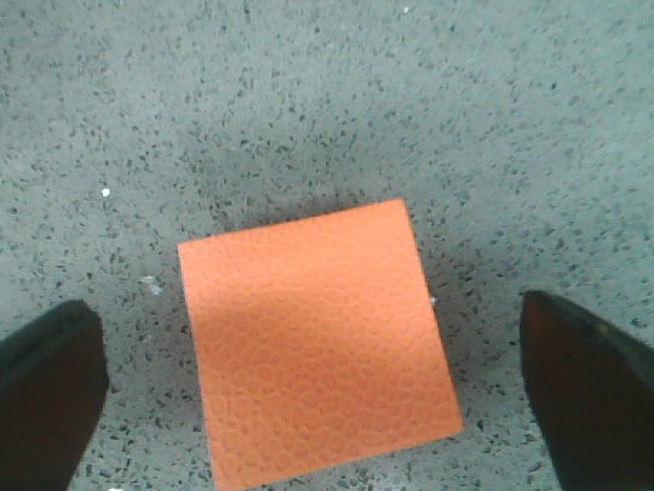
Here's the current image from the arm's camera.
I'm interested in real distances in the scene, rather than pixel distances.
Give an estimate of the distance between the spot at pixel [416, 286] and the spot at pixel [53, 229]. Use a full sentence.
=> The distance separating the spot at pixel [416, 286] and the spot at pixel [53, 229] is roughly 0.133m.
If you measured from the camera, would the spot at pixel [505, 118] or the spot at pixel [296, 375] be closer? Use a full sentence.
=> The spot at pixel [505, 118] and the spot at pixel [296, 375] differ in depth, and the closer of them is the spot at pixel [296, 375].
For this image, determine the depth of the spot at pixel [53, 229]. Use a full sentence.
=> The distance from the camera to the spot at pixel [53, 229] is 0.210m.
